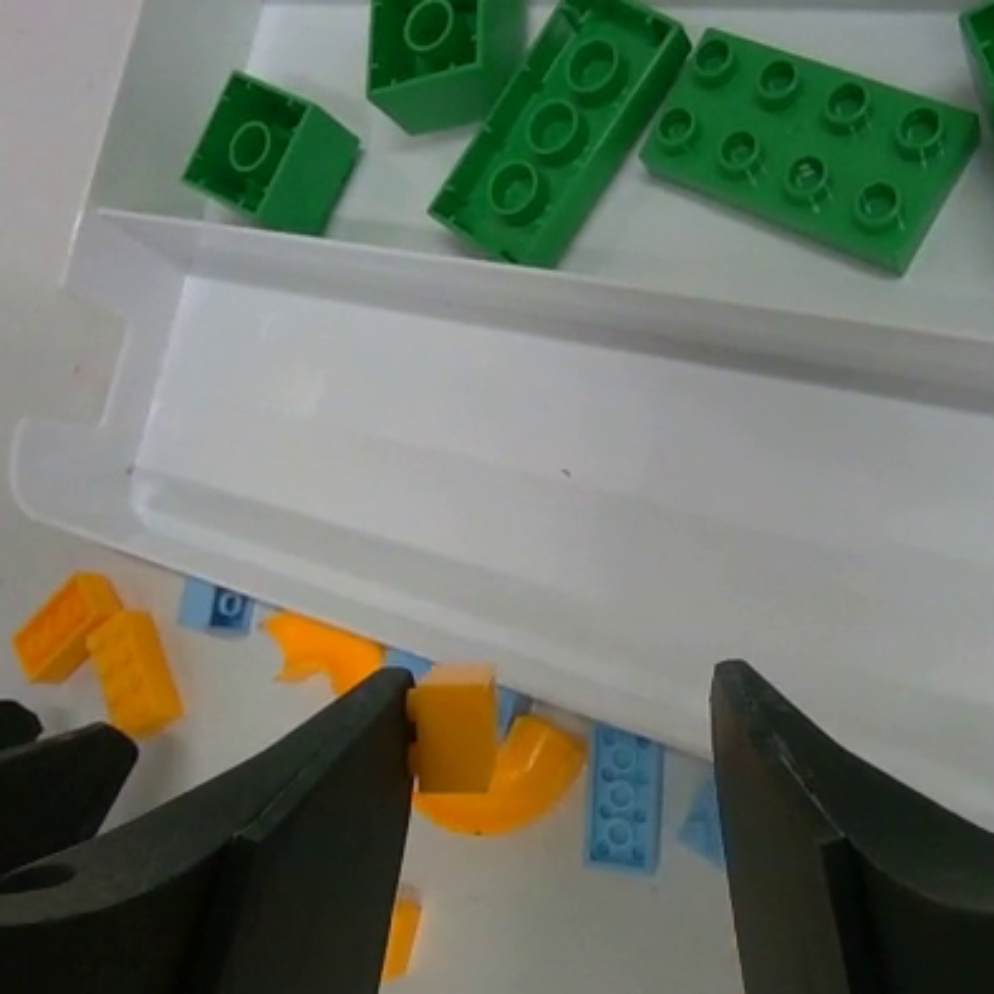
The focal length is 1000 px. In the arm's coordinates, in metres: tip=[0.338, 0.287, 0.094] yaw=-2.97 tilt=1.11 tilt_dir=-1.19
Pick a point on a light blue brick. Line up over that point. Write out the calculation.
Light blue brick: at (629, 763)
Where the gripper would land: (562, 686)
Error right in the image ≈ -0.015 m (as if seen from straight overhead; perspective puts the point's pixel right of the landing spot)
Error up in the image ≈ -0.013 m
Image right, in the arm's axes = (cos(yaw), sin(yaw)) = (cos(-2.97), sin(-2.97)) = (-0.985, -0.171)
Image up, in the arm's axes = (-sin(yaw), cos(yaw)) = (0.171, -0.985)
Move = error right · image right + error up · image up = -0.015 · (-0.985, -0.171) + (-0.013) · (0.171, -0.985) = (0.013, 0.015) m
Target = tip + move = (0.338, 0.287) + (0.013, 0.015) = (0.351, 0.302) m
Length of the move = √(0.013² + 0.015²) = 0.01985 m
Lined up to begin with (within 0.02 m)? 0.01985 < 0.02, so yes
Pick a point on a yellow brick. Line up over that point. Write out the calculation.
Yellow brick: at (455, 700)
Where the gripper would land: (562, 686)
Error right in the image ≈ -0.006 m
Error up in the image ≈ -0.003 m
Image right, in the arm's axes = (cos(yaw), sin(yaw)) = (cos(-2.97), sin(-2.97)) = (-0.985, -0.171)
Image up, in the arm's axes = (-sin(yaw), cos(yaw)) = (0.171, -0.985)
Move = error right · image right + error up · image up = -0.006 · (-0.985, -0.171) + (-0.003) · (0.171, -0.985) = (0.005, 0.004) m
Target = tip + move = (0.338, 0.287) + (0.005, 0.004) = (0.343, 0.291) m
Length of the move = √(0.005² + 0.004²) = 0.006 m
Lined up to begin with (within 0.02 m)? 0.006 < 0.02, so yes
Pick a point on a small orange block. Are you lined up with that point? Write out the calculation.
Small orange block: at (134, 677)
Where the gripper would land: (562, 686)
Error right in the image ≈ -0.154 m
Error up in the image ≈ 0.011 m
Image right, in the arm's axes = (cos(yaw), sin(yaw)) = (cos(-2.97), sin(-2.97)) = (-0.985, -0.171)
Image up, in the arm's axes = (-sin(yaw), cos(yaw)) = (0.171, -0.985)
Move = error right · image right + error up · image up = -0.154 · (-0.985, -0.171) + 0.011 · (0.171, -0.985) = (0.154, 0.015) m
Target = tip + move = (0.338, 0.287) + (0.154, 0.015) = (0.492, 0.302) m
Length of the move = √(0.154² + 0.015²) = 0.155 m
Lined up (within 0.02 m)? 0.155 ≥ 0.02, so no
